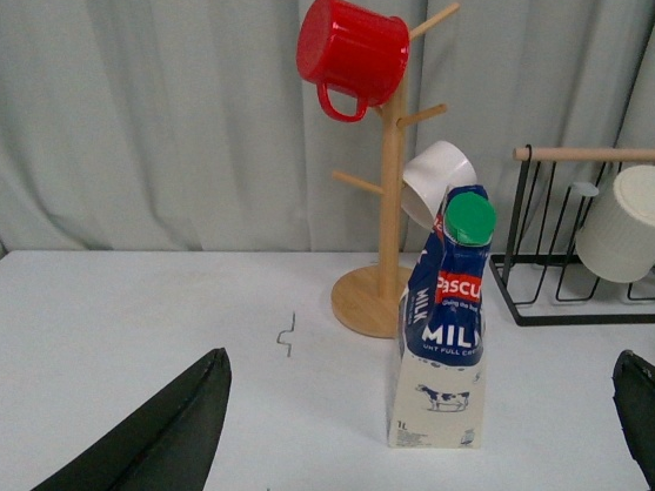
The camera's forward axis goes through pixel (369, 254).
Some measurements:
Operator: Estimate the camera-relative 3D coordinates of the cup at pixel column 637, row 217. Units: centimetres. Axes: x right, y down, z forward.
Robot: (23.9, -3.3, 41.6)
Operator: Using camera axes x right, y down, z forward, what displacement in centimetres would take the gripper's fingertips to the red mug?
Robot: (-2.2, -17.9, 25.5)
